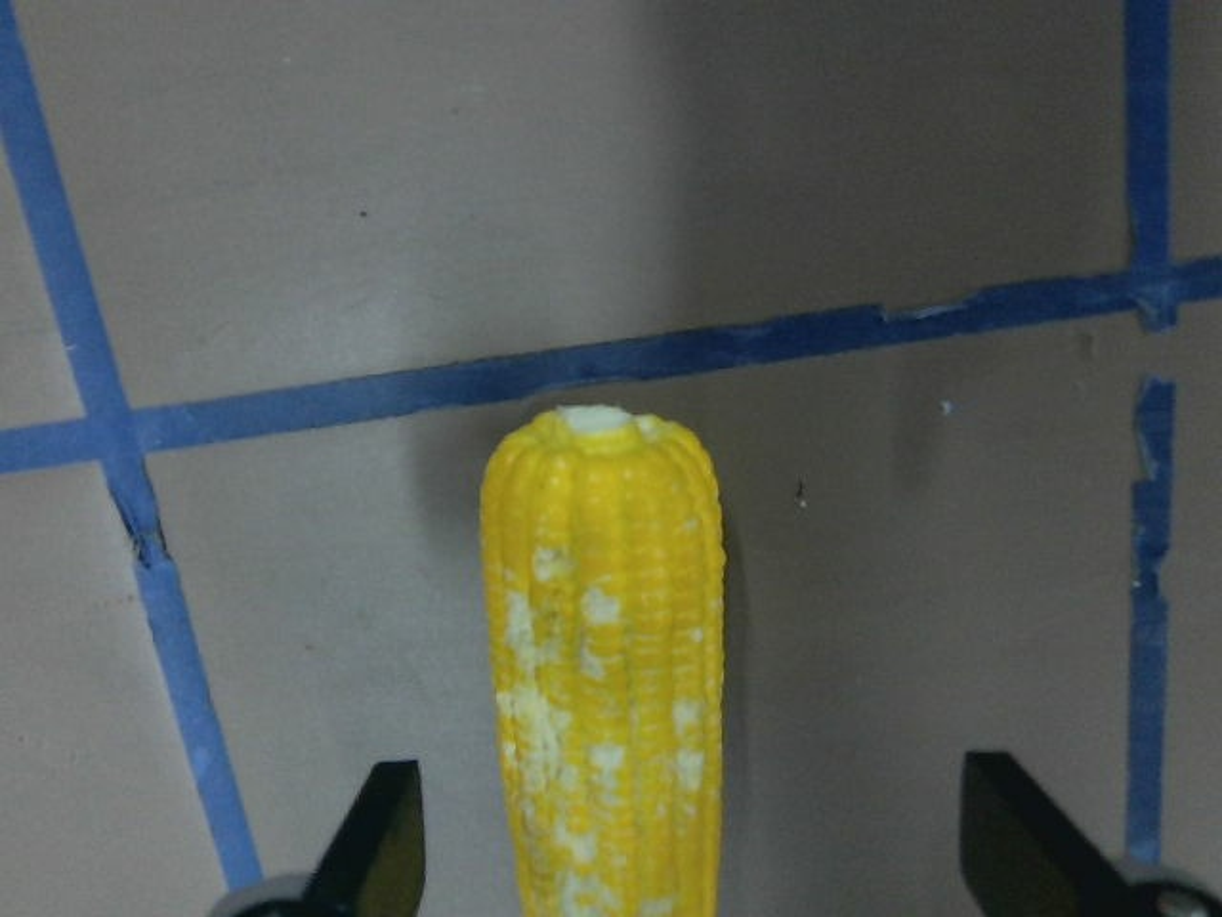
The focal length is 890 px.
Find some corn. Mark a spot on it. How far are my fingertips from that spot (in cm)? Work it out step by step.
Where the fingertips would meet: at (684, 779), depth ≈ 16.0 cm
Corn: at (604, 558), depth ≈ 16.3 cm
Forward = object depth − fingertip depth = 16.3 − 16.0 = 0.3 cm
Right of the fingertips ≈ -1.5 cm
Down from the fingertips ≈ -4.0 cm
Total distance = √(forward² + right² + down²) = √(0.3² + (-1.5)² + (-4.0)²) = 4.3 cm
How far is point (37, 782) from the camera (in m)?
0.218
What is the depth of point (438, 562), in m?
0.209
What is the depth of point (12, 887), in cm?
22.6
